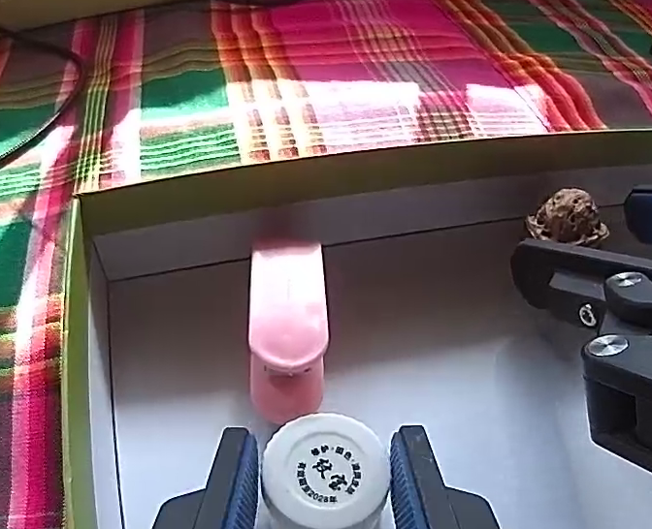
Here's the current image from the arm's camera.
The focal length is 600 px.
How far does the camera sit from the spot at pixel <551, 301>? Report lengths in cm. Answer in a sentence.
As far as I can tell, the spot at pixel <551, 301> is 13.6 centimeters from the camera.
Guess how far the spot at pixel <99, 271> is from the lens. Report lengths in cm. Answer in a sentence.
As far as I can tell, the spot at pixel <99, 271> is 15.4 centimeters from the camera.
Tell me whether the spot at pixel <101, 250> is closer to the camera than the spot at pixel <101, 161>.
Yep.
